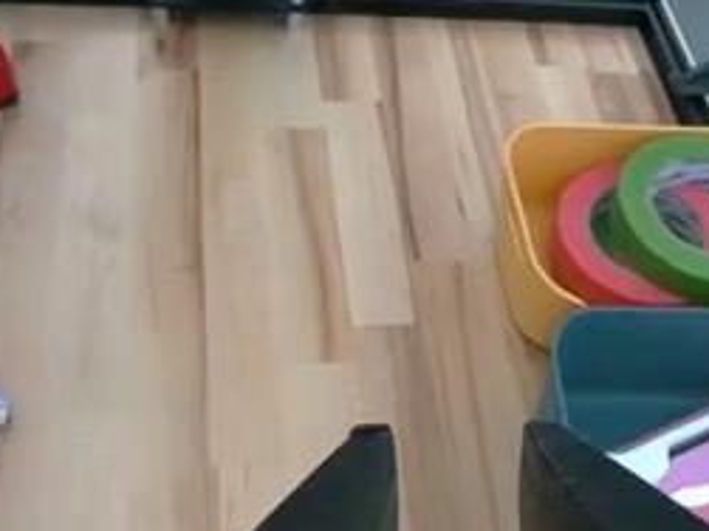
Pick the nearer of the spot at pixel (354, 207) and the spot at pixel (605, 49). Reply in plain English. -> Of the spot at pixel (354, 207) and the spot at pixel (605, 49), nearest the camera position is the spot at pixel (354, 207).
Is the spot at pixel (97, 295) set back farther from the camera than the spot at pixel (538, 40)? -> Nope
what is distance of the spot at pixel (433, 289) to the camera
(Unit: centimeters) Reply in plain English. -> From where the picture was taken, the spot at pixel (433, 289) is about 61.9 cm away.
Let me check the distance from the spot at pixel (354, 207) to the spot at pixel (453, 323). (Unit: centimeters) Reply in plain English. -> In the real scene, the spot at pixel (354, 207) and the spot at pixel (453, 323) are separated by 11.4 cm, point to point.
